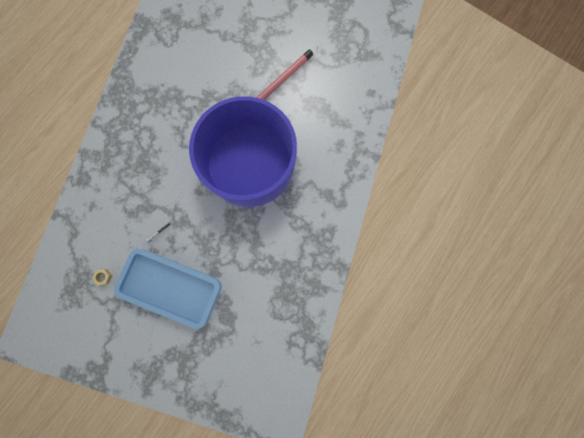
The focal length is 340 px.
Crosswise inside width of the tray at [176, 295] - 4.5 cm
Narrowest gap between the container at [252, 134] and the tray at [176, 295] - 8.4 cm
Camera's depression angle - 81°
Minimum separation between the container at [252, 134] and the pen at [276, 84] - 0.7 cm
